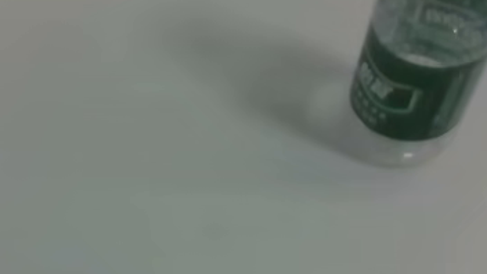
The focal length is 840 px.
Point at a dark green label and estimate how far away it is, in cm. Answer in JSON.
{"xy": [435, 31], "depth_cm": 34.3}
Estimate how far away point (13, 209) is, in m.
0.40
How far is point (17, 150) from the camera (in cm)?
42.1
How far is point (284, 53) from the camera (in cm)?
46.9
